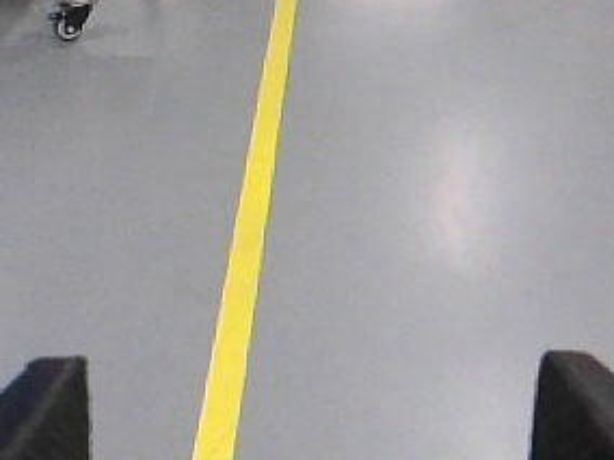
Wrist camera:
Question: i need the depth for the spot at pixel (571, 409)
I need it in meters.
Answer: 0.106 m

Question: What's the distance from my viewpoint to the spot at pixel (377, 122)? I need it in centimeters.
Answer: 229.1 cm

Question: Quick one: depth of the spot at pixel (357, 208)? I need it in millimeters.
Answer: 2009 mm

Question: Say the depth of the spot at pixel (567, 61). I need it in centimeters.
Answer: 256.1 cm

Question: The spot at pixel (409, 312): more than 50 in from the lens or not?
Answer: yes

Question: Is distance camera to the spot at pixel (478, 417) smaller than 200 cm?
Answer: yes

